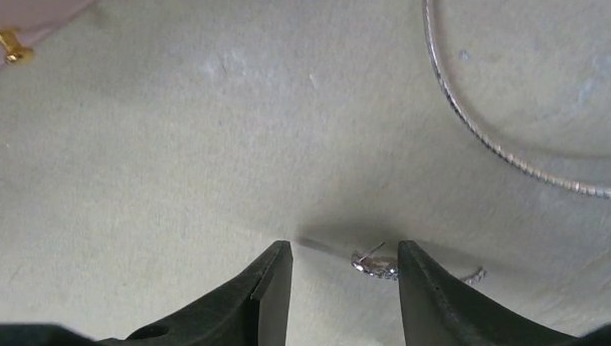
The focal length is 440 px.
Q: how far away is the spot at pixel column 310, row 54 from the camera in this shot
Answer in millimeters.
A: 127
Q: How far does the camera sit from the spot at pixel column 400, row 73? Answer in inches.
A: 4.8
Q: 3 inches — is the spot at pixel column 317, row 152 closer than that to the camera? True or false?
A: False
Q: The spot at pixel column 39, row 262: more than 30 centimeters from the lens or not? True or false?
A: False
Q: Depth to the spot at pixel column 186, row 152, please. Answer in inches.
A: 6.1
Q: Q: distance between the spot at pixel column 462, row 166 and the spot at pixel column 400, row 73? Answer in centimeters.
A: 3.4
